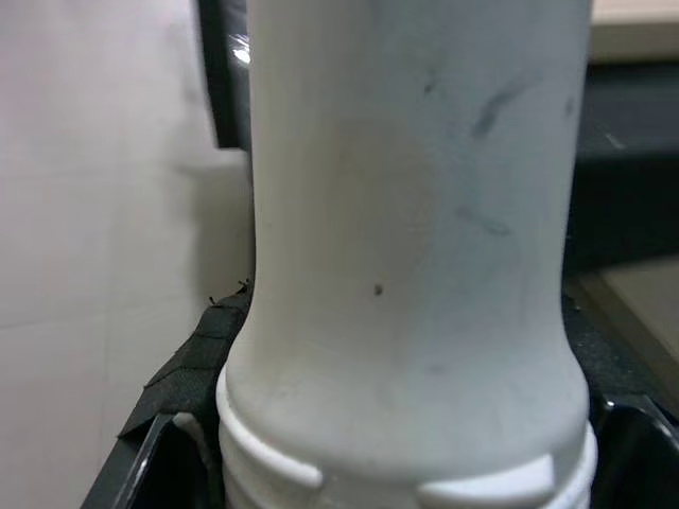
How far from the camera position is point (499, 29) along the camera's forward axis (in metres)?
0.049

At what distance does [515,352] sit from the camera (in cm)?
5.7

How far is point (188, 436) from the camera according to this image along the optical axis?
60mm

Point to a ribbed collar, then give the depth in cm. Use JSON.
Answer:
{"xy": [493, 487], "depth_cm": 5.4}

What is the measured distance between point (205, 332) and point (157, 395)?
1.4cm

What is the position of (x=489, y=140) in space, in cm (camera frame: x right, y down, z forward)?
(1.8, -1.4, 5.2)

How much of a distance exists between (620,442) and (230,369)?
5.6 centimetres

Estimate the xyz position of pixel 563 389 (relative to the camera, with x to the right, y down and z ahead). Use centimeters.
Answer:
(3.0, 1.8, 5.9)

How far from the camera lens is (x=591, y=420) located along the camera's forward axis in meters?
0.062

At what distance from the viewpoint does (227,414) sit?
0.199 feet

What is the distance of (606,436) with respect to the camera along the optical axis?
0.060 m

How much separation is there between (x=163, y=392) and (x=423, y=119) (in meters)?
0.052

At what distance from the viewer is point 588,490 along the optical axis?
0.060m

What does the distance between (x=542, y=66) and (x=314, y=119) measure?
0.094 ft

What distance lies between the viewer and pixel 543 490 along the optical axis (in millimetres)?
55
